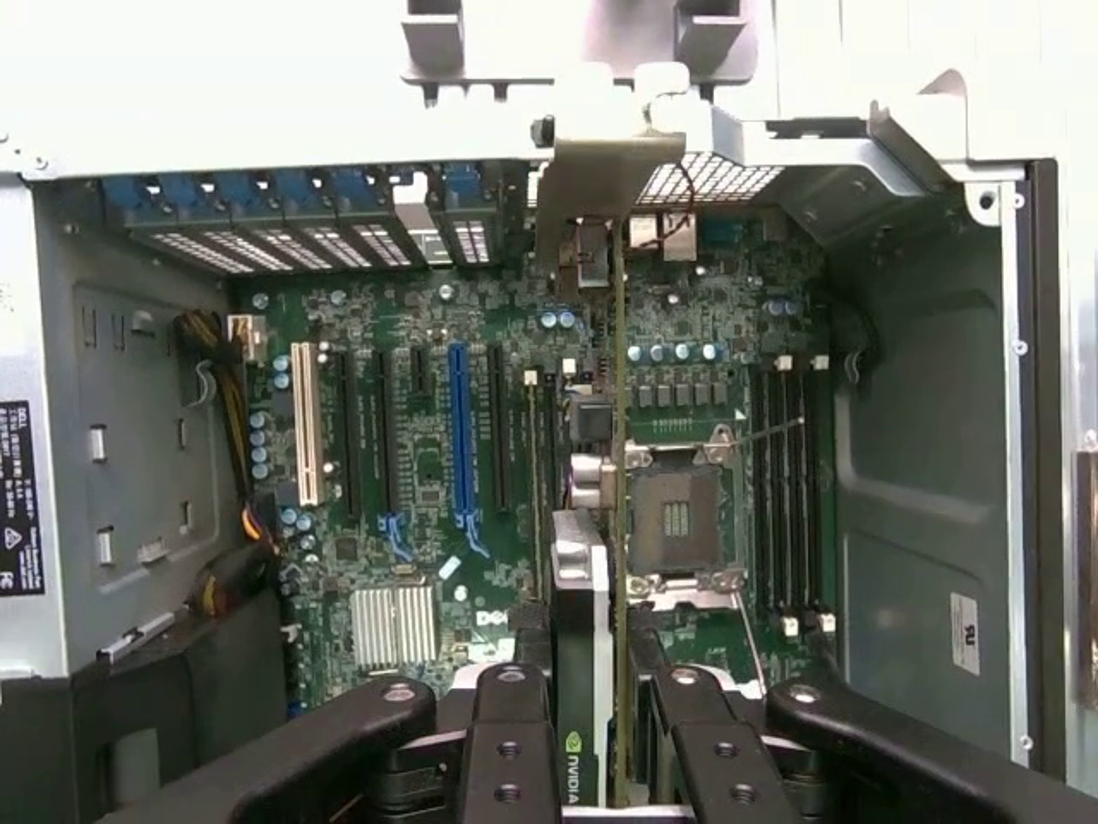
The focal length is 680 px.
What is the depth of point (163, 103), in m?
0.372
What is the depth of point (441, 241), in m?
0.307
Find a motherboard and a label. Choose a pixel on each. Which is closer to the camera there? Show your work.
Motherboard: at (429, 402), depth ≈ 36.9 cm
Label: at (963, 608), depth ≈ 27.5 cm
Compare the depths: 27.5 < 36.9
Closer to the camera: label
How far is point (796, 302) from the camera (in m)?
0.373
